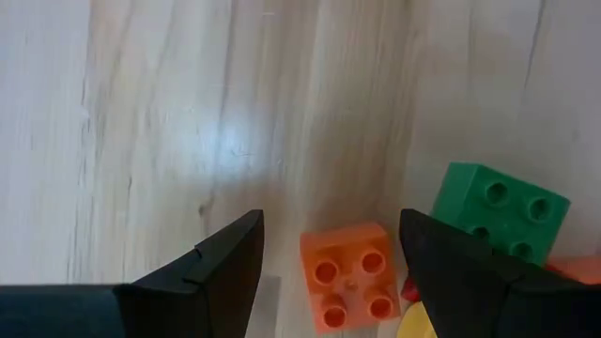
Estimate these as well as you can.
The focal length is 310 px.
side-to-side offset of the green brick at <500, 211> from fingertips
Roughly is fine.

Right: 2 in

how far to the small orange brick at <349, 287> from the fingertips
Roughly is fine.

1 in

